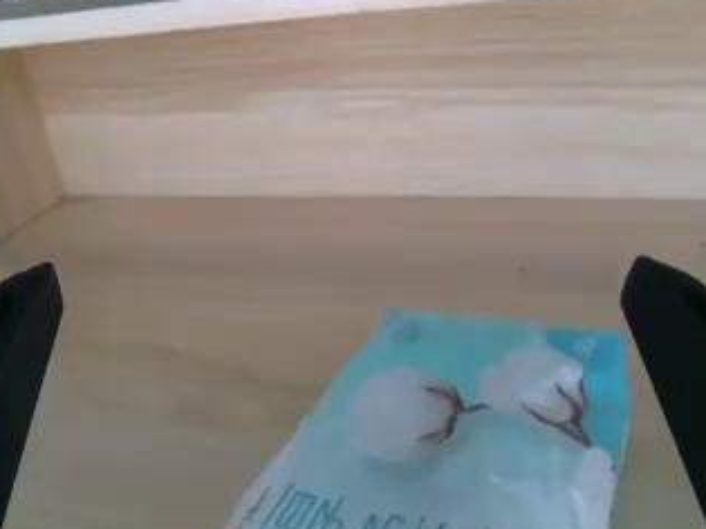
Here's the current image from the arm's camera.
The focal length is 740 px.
The camera sees the spot at pixel 323,97 at a depth of 536 mm.
Ranking the spot at pixel 630,500 and the spot at pixel 489,494 by depth, the farther comes out as the spot at pixel 630,500.
Looking through the camera, the spot at pixel 559,86 is about 489 mm away.
The distance from the spot at pixel 559,86 to the spot at pixel 489,494 is 334 mm.
Measured in 3D, the distance from the spot at pixel 630,500 to the spot at pixel 323,97 is 350 mm.
The photo places the spot at pixel 310,350 at a depth of 402 mm.
Along the camera's viewing axis, the spot at pixel 469,422 is 252 mm out.
The spot at pixel 469,465 appears at a camera distance of 236 mm.
